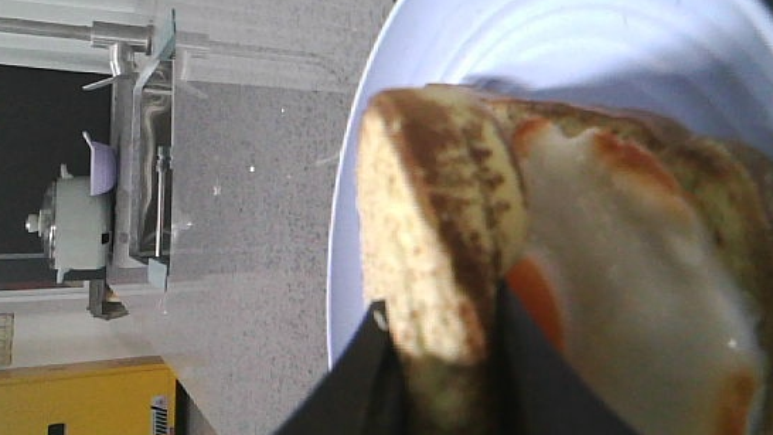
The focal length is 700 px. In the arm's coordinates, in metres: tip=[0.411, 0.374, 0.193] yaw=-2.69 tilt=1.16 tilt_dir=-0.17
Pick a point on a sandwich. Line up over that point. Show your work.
Sandwich: pixel (660, 251)
Where the gripper would land: (737, 335)
Error right in the image: about 0.019 m (measured parallel to the ground, though from here the point appears left of the landing spot)
Error up in the image: about 0.015 m
Image right, in the arm's axes = (cos(yaw), sin(yaw)) = (cos(-2.69), sin(-2.69)) = (-0.900, -0.436)
Image up, in the arm's axes = (-sin(yaw), cos(yaw)) = (0.436, -0.900)
Move = error right * image right + error up * image up = 0.019 * (-0.900, -0.436) + 0.015 * (0.436, -0.900) = (-0.011, -0.022) m
New position = tip + move = (0.411, 0.374) + (-0.011, -0.022) = (0.400, 0.352) m
Distance to move = sqrt((-0.011)^2 + (-0.022)^2) = 0.025 m
Lined up before the move (within 0.02 m)? 0.025 >= 0.02, so no
